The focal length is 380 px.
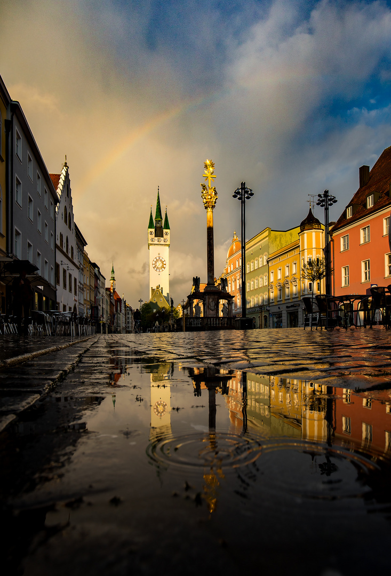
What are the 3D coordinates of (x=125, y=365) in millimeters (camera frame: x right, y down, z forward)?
(-669, 743, 3670)

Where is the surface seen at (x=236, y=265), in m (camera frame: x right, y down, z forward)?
(6.58, -3.68, 62.25)

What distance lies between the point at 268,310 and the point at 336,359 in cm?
4837

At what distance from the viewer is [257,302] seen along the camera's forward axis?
5544 centimetres

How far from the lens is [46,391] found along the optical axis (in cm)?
195

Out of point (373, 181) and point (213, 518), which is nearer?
point (213, 518)

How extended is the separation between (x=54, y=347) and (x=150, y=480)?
5.16 m

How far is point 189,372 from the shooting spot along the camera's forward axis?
3057mm

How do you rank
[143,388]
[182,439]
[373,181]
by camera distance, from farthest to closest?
1. [373,181]
2. [143,388]
3. [182,439]

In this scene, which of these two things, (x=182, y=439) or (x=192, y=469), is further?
(x=182, y=439)

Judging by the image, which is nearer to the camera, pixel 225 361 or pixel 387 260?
pixel 225 361

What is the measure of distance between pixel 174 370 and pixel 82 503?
2543mm

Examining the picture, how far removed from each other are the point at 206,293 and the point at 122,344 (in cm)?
2010

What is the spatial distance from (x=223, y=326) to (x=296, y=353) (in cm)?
2305

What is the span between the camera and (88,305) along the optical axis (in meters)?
46.9

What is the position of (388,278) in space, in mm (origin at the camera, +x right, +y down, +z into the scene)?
(13426, -686, 26656)

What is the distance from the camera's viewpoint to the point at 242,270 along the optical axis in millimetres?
22219

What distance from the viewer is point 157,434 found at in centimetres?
116

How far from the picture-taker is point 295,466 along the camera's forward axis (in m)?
0.85

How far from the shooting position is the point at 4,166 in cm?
1630

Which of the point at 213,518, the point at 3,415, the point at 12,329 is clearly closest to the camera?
the point at 213,518

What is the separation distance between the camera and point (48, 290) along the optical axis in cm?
2434

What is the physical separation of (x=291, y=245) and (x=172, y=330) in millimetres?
17311
